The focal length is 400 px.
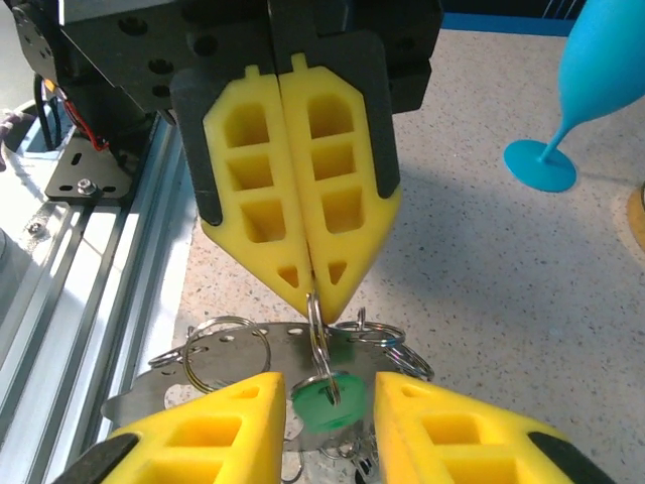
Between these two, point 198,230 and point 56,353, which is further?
point 198,230

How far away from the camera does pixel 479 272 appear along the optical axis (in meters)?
0.32

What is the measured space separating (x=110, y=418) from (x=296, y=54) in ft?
0.45

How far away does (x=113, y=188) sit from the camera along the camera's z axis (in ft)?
1.10

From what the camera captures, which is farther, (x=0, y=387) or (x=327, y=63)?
(x=0, y=387)

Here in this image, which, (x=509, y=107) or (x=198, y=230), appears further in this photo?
(x=509, y=107)

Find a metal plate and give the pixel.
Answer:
(192, 387)

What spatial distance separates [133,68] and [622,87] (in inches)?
13.33

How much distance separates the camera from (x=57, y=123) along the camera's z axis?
382 mm

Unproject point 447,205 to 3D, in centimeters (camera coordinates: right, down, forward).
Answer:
(11.4, -3.8, 36.2)

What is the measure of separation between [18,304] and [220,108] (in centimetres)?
27.0

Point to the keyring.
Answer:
(319,338)

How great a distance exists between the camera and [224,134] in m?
0.10

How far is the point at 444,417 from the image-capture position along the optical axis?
0.232 ft

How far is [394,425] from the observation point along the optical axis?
69mm

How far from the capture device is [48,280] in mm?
286

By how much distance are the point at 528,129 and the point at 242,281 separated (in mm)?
359

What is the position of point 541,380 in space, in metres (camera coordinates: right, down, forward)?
(0.153, 0.094, 0.274)

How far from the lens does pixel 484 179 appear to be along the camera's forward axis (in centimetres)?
38.5
